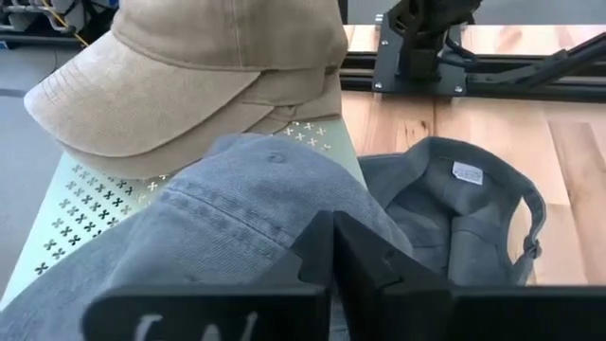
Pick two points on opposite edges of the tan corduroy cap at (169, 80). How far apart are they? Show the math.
Actual span ≈ 19.0 cm
Endpoints: (44, 80), (325, 80)
Apparent span = 325 - 44 = 281 px
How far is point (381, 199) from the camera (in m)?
0.326
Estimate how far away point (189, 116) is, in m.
0.198
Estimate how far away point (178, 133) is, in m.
0.199
